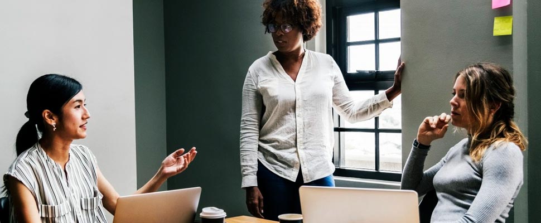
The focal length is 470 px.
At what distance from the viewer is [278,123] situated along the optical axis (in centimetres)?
237

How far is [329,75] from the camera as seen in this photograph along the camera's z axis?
246cm

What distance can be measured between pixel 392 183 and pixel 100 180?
174 centimetres

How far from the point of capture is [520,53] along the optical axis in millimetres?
1945

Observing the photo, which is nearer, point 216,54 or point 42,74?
point 42,74

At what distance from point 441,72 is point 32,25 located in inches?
74.3

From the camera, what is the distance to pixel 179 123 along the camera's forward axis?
4.10 meters

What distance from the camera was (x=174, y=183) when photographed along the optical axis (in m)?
4.18

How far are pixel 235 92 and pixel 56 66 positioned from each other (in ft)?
5.10

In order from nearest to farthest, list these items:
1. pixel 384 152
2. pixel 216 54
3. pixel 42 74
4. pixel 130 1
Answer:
1. pixel 42 74
2. pixel 130 1
3. pixel 384 152
4. pixel 216 54

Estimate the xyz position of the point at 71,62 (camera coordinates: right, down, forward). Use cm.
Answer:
(-98, -24, 231)

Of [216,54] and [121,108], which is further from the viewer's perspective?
[216,54]

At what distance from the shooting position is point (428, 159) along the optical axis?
2260 mm

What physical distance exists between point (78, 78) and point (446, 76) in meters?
1.78

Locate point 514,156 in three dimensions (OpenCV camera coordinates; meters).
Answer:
(0.80, 0.15, 1.54)

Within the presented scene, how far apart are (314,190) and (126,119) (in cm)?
145

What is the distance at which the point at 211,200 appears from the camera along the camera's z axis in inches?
150

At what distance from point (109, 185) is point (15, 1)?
0.91 m

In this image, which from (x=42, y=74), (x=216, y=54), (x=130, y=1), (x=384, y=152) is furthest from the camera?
(x=216, y=54)

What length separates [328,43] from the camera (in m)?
3.23

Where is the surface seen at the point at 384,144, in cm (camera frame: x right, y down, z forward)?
(74, 21, 306)

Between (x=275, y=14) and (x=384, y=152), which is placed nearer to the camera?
(x=275, y=14)

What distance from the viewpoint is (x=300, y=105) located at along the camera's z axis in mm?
2338
